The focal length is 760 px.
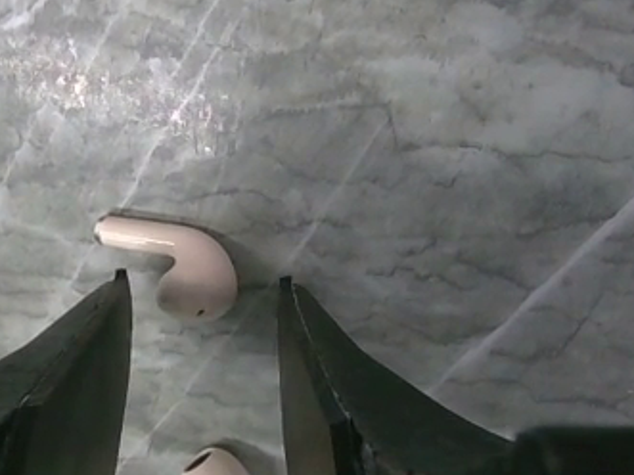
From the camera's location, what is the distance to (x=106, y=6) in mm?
135

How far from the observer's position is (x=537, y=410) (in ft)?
0.515

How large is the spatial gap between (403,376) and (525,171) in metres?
0.049

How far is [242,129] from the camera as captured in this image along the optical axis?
0.141 metres

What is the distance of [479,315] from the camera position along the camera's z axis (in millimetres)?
150

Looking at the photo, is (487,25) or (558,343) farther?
(558,343)

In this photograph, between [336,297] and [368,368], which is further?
[336,297]

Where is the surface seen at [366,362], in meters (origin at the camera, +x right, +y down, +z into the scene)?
(0.006, 0.017, 0.103)

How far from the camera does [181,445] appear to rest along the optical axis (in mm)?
176

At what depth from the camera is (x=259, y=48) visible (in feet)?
0.440

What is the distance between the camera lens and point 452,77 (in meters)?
0.132

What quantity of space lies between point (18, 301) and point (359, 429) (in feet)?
0.371

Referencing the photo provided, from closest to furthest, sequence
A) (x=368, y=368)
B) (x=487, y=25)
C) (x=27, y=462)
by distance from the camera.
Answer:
(x=27, y=462) → (x=368, y=368) → (x=487, y=25)

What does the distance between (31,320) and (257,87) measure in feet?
0.256

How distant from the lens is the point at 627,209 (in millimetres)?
137

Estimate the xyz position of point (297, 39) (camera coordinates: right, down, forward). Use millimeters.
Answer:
(-4, -35, 133)

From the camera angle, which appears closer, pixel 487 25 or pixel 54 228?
pixel 487 25

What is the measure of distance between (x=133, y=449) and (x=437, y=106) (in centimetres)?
10.8

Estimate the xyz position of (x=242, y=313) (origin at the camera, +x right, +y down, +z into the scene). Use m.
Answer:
(-0.016, 0.016, 0.158)

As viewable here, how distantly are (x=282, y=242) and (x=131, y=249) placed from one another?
33 millimetres

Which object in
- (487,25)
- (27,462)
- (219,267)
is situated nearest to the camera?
(27,462)

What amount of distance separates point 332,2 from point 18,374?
80 millimetres

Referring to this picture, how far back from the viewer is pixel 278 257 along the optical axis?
0.151 meters
